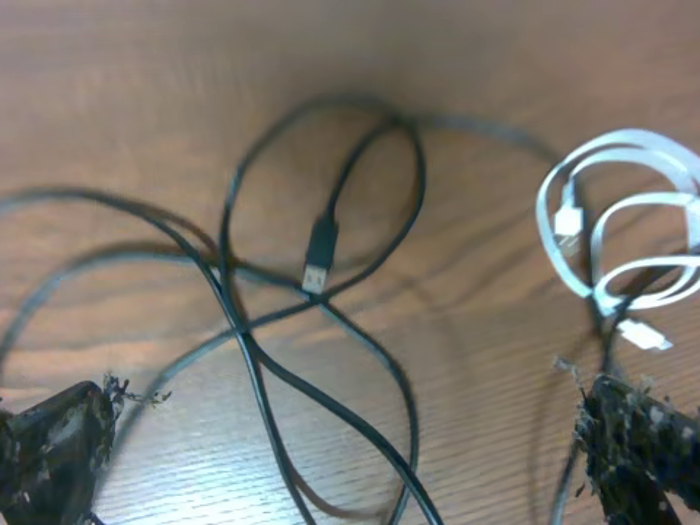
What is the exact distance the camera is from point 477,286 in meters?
0.282

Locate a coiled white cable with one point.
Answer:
(629, 143)

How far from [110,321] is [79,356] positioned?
0.083ft

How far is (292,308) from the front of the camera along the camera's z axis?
0.273 m

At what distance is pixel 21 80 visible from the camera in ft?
0.915

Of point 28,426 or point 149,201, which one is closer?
point 28,426

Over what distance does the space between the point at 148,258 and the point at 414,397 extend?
0.568 feet

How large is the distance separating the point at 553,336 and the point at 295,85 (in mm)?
217

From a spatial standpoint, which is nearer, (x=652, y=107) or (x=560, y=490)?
(x=560, y=490)

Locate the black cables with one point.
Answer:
(238, 328)

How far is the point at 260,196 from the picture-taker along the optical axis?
0.280 meters

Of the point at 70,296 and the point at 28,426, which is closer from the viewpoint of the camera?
the point at 28,426

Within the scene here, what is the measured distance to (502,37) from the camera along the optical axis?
1.000ft

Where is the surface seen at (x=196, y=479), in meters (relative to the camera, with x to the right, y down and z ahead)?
(-0.085, 0.119, 0.257)

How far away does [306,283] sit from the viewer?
27.4 cm

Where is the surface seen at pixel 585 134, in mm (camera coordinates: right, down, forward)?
(148, -80, 300)

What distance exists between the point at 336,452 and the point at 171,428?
93 millimetres

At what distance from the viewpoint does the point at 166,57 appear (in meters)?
0.287

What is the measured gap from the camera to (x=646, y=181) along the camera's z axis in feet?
0.978
